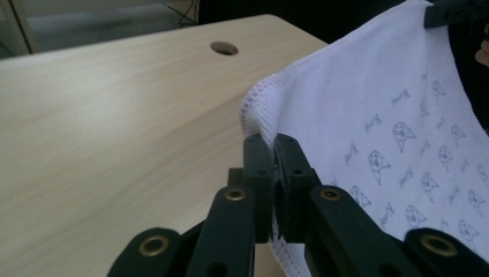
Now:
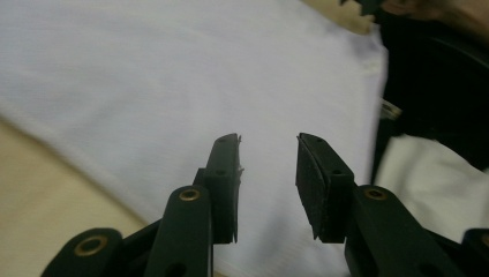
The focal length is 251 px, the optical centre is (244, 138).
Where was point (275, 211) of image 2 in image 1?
out of view
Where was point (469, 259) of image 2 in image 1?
on the gripper
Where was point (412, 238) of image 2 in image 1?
on the gripper
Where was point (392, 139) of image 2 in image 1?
out of view
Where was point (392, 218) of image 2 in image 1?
on the gripper
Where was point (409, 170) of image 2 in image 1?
out of view
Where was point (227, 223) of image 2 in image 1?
on the gripper
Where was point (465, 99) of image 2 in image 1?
out of view
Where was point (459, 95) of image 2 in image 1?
out of view
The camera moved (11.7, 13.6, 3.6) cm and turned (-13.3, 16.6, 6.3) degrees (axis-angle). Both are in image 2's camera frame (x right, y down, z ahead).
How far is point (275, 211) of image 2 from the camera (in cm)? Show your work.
Match in image 1: out of view, so can't triangulate
Estimated depth: about 18.7 cm
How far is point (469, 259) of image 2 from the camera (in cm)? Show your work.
Match in image 1: it moves with the camera, so can't triangulate
Estimated depth: about 5.6 cm
